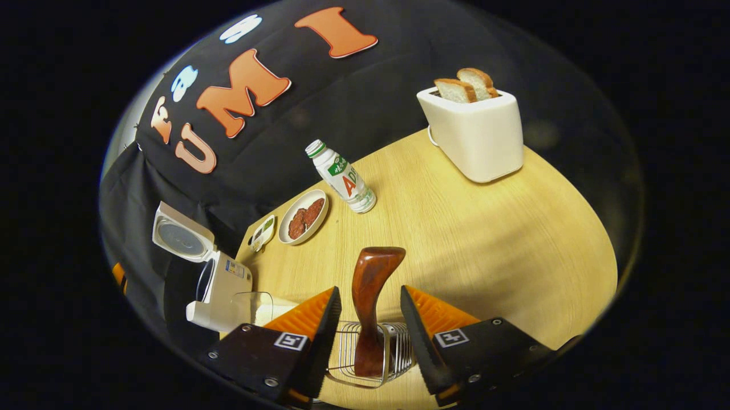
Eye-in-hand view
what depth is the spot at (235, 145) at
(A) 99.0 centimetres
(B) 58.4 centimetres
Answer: B
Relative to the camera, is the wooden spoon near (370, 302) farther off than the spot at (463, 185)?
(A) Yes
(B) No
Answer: B
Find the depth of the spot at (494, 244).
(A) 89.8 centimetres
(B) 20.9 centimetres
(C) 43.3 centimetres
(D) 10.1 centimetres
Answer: B
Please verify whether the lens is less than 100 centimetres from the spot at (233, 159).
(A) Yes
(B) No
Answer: A
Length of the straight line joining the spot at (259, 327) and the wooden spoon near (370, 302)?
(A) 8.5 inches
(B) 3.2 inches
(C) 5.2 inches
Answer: B
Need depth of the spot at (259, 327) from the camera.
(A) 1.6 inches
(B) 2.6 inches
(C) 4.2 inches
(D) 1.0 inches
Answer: B
